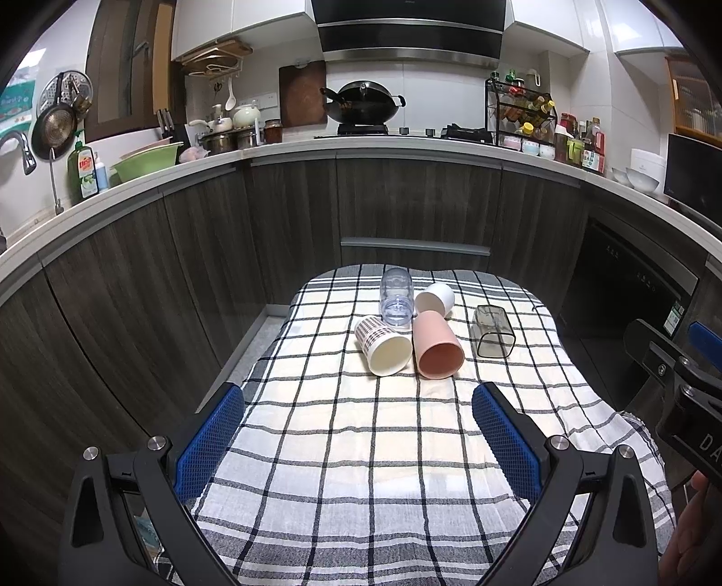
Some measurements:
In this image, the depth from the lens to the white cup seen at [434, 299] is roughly 20.1 inches.
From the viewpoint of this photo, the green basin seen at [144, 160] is 27.0 inches away.
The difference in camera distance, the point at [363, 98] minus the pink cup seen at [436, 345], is 16.6 inches.
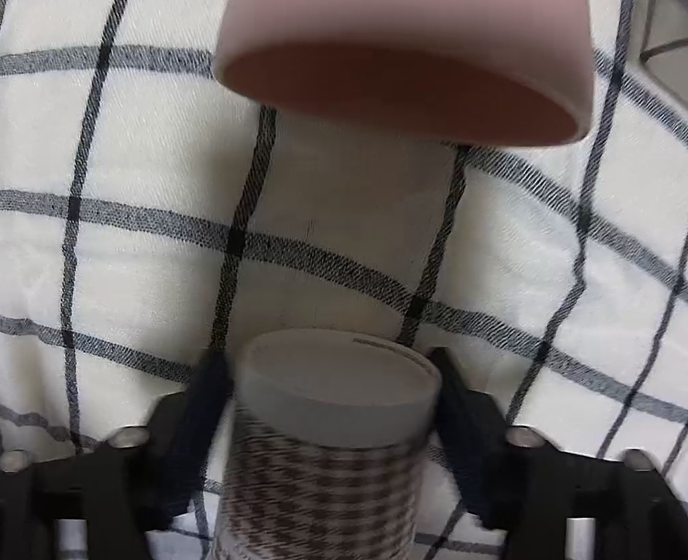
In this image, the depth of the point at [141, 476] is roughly 2.8 inches.
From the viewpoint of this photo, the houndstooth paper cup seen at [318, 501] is 3.5 inches away.
